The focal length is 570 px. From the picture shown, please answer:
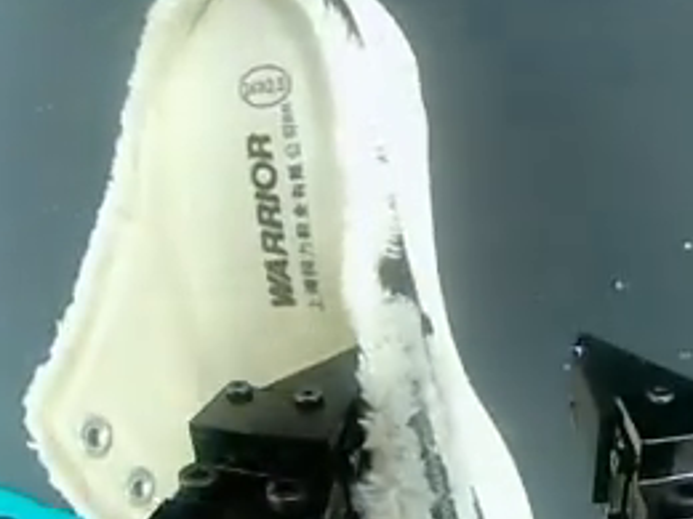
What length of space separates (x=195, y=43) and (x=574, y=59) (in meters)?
0.12

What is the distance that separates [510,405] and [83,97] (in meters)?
0.22

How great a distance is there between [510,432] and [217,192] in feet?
0.41

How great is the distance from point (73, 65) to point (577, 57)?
0.23 meters

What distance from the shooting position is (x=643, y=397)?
82mm

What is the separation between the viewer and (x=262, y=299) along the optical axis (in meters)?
0.13

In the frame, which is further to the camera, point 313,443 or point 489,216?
point 489,216

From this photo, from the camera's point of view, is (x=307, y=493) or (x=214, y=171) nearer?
(x=307, y=493)

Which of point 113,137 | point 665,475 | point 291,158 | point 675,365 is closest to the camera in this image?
point 665,475

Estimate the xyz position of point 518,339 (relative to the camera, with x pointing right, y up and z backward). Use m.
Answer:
(0.055, -0.028, -0.180)

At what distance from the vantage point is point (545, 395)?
7.08 inches

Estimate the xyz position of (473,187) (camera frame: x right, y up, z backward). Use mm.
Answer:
(41, 23, -179)

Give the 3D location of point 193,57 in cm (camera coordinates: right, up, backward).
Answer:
(-3.7, 4.5, -12.3)

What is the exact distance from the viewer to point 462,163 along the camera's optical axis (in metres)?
0.18

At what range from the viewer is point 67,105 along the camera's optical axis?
243 mm

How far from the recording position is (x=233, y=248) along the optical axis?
5.07 inches

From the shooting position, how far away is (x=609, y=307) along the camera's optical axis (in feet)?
0.55

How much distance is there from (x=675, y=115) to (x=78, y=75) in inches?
9.99

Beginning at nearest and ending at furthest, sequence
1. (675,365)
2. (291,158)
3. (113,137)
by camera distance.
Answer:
(291,158) → (675,365) → (113,137)

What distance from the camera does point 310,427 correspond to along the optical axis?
0.280 feet

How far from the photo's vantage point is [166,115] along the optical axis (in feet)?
0.42

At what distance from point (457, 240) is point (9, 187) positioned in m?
0.23

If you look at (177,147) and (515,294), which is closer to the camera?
(177,147)
